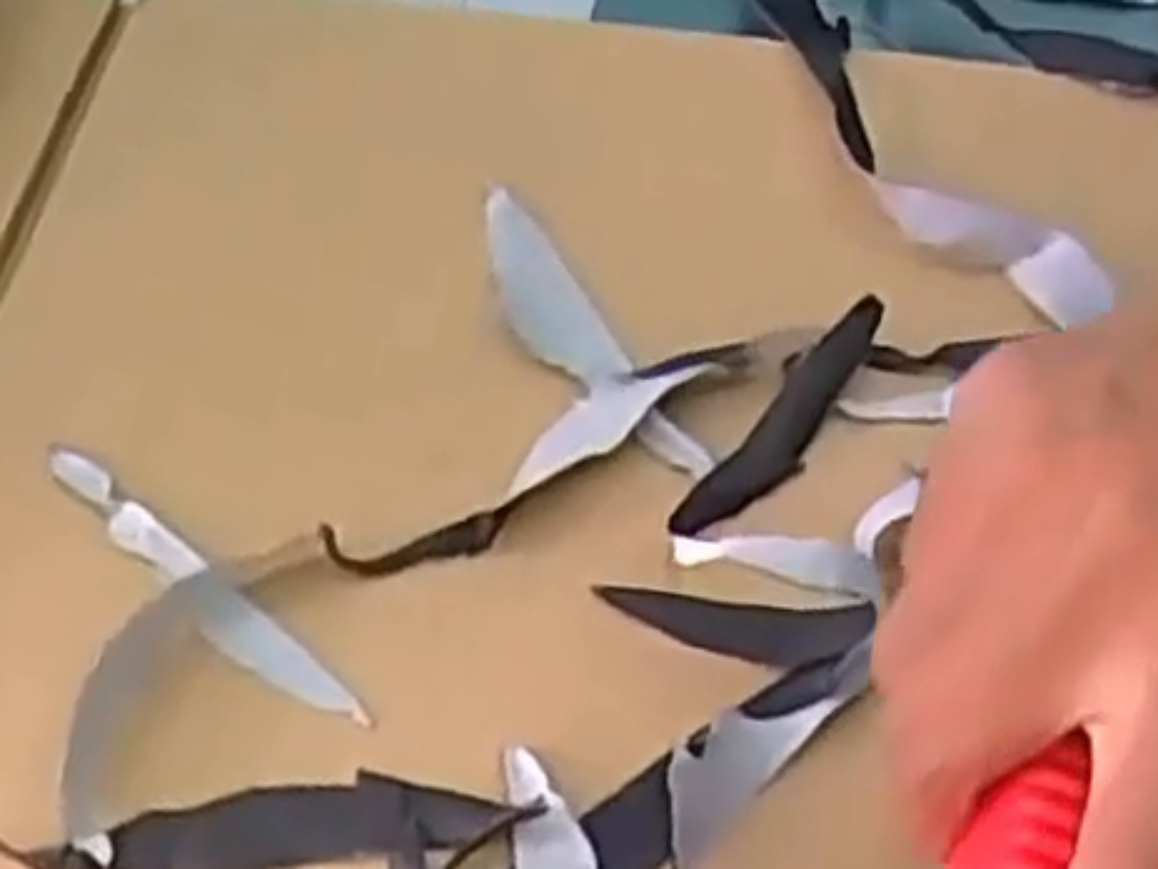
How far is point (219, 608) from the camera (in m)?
0.334
